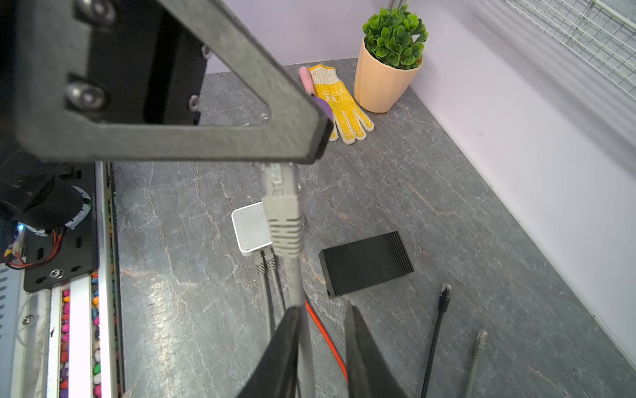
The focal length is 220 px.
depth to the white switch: 348 millimetres
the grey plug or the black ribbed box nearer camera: the grey plug
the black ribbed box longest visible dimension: 143 millimetres
